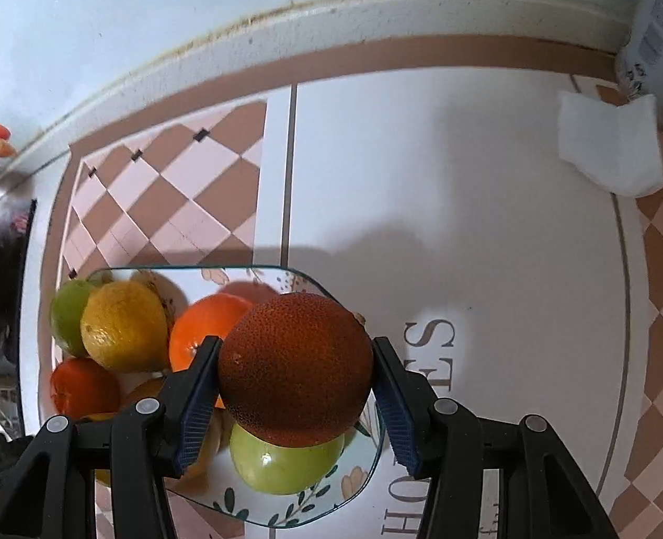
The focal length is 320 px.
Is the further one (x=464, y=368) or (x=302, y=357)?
(x=464, y=368)

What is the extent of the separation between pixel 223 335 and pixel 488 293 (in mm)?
139

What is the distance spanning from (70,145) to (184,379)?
16.56 inches

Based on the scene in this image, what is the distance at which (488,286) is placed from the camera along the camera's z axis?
0.538 feet

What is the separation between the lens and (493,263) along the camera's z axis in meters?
0.17

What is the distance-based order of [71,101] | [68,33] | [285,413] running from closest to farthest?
[285,413]
[68,33]
[71,101]

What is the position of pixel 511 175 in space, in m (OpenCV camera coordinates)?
(0.110, -0.055, 0.168)

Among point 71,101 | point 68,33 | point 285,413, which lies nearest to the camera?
point 285,413

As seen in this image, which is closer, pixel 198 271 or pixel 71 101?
pixel 198 271

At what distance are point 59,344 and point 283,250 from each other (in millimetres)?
188

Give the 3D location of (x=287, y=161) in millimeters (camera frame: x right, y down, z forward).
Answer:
(-29, -73, 209)

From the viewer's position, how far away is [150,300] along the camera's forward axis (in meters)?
0.17

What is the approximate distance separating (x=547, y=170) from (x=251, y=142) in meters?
0.21

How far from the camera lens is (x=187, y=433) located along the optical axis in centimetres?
6.3

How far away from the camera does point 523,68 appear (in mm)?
173

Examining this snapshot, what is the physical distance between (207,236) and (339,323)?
159 millimetres

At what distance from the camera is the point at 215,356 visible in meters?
0.10

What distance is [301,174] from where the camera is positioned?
0.20 metres

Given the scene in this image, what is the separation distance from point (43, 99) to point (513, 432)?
0.46 meters

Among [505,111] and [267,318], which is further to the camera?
[505,111]

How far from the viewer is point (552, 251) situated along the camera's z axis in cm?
15.5

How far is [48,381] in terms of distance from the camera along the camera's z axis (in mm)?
252

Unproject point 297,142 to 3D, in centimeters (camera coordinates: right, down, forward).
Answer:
(-2.2, -8.7, 20.9)
